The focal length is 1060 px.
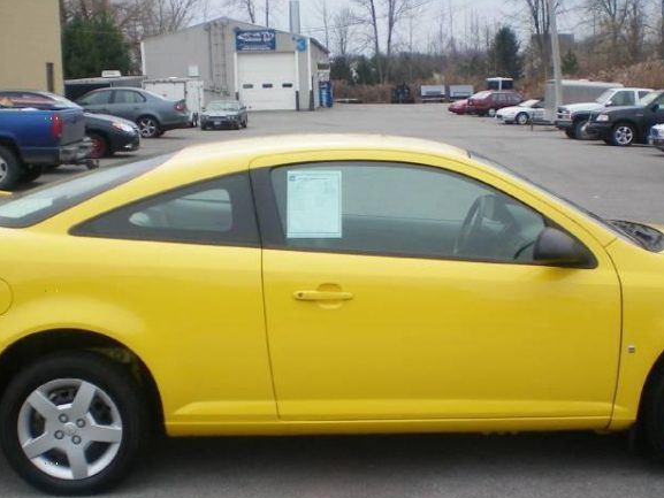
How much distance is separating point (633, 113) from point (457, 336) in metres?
29.5

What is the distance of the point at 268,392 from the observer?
4.65 metres

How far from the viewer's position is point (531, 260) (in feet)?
15.5

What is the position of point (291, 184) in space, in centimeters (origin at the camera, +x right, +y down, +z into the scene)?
(-18, -29, 483)

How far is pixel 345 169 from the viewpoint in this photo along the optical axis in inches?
191

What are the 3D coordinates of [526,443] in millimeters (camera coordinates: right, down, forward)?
(999, 998, 5353)

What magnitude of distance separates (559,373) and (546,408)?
0.18m

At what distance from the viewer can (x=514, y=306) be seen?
4648mm

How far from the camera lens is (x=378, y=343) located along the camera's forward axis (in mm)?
4629

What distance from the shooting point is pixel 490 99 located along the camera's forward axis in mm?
67004

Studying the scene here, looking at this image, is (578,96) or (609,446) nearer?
(609,446)

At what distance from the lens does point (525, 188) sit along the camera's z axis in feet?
15.9

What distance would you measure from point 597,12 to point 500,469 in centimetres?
7878

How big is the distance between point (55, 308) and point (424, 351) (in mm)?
1613

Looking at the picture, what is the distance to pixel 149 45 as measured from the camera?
73.6 m

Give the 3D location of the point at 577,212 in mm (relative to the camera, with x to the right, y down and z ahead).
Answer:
(1135, -170, 4866)

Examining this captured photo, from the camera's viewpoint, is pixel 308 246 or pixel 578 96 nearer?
pixel 308 246

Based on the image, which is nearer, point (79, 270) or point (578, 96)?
point (79, 270)

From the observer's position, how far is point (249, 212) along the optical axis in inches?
187

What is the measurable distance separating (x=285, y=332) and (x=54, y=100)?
21.1 metres

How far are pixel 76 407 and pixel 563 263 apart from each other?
2.24 metres
